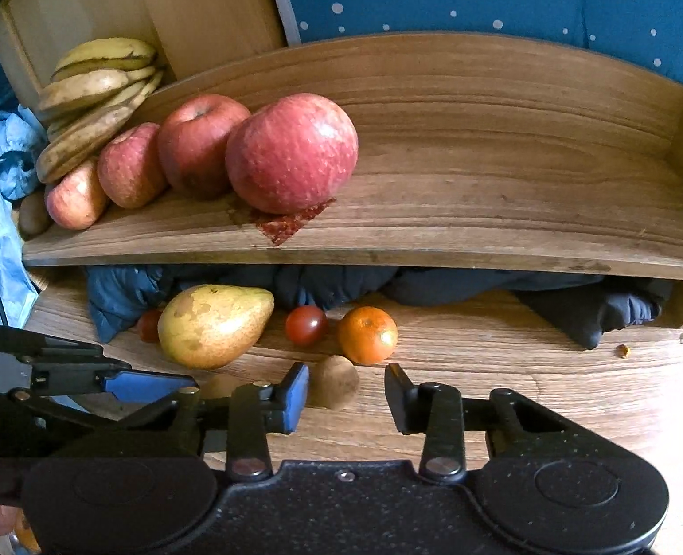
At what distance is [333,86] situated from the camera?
18.6 centimetres

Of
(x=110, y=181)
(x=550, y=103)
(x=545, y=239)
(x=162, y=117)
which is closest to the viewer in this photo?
(x=545, y=239)

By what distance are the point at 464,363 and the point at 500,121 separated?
15.1 cm

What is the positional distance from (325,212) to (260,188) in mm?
38

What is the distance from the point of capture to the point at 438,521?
4.0 cm

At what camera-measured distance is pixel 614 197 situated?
5.34 inches

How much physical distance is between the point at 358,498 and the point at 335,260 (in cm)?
12.3

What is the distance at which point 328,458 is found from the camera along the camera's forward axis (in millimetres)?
156

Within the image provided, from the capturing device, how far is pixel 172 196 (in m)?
0.22

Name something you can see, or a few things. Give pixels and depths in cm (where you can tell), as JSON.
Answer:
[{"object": "shelf", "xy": [476, 234], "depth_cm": 14.2}, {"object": "table", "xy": [542, 398]}]

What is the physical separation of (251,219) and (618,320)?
8.75 inches

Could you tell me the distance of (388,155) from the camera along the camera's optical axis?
0.616 feet

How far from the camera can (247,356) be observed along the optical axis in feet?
0.67

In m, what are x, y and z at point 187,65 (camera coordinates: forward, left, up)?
(0.192, 0.116, 0.161)

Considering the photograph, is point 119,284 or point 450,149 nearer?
point 450,149

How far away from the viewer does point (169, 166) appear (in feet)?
0.58

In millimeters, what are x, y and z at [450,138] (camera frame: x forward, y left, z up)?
(187, -68, 87)

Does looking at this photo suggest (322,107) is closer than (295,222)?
Yes
